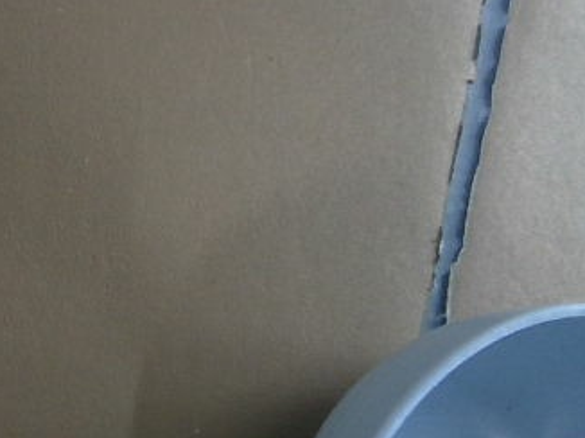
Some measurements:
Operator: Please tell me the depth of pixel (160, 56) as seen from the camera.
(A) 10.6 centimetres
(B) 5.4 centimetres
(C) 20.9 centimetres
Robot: C
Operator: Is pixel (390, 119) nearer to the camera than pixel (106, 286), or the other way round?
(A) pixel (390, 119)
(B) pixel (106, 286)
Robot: B
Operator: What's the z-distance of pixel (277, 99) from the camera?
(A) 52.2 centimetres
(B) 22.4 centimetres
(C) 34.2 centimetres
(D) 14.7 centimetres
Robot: B
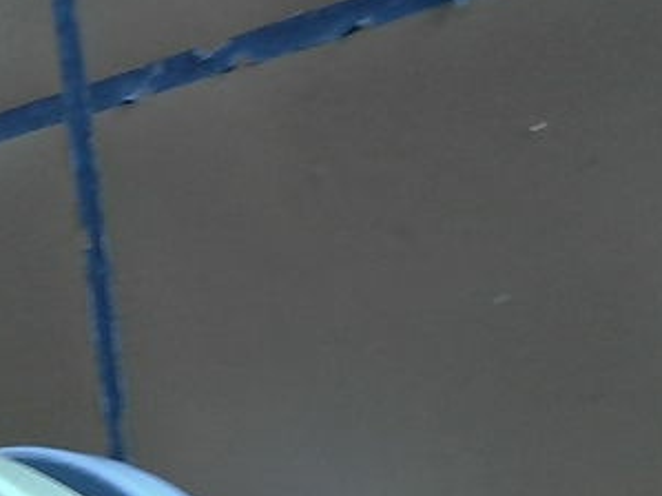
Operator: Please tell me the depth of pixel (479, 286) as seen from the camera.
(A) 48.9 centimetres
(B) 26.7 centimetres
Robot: B
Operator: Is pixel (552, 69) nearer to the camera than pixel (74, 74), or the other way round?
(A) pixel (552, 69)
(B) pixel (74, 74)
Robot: A
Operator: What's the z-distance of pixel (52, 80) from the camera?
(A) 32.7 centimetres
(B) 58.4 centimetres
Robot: A
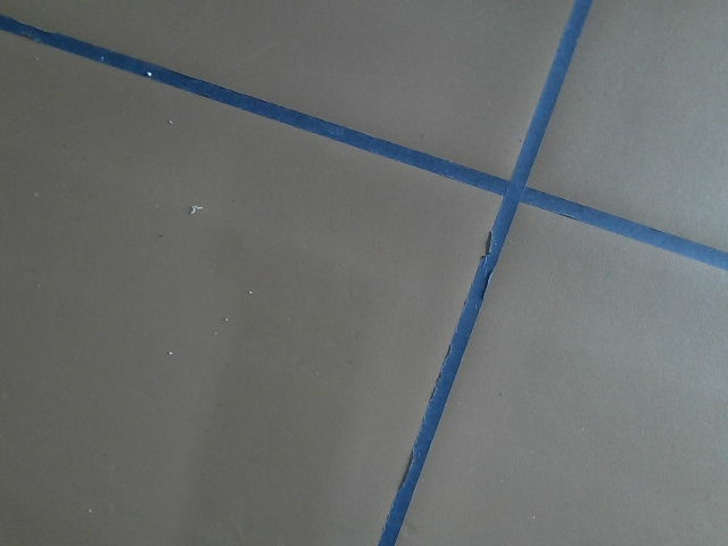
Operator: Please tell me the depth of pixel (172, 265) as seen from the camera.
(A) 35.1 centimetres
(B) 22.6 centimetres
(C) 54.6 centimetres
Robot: A
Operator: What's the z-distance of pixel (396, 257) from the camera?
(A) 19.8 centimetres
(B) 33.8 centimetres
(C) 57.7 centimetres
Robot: B
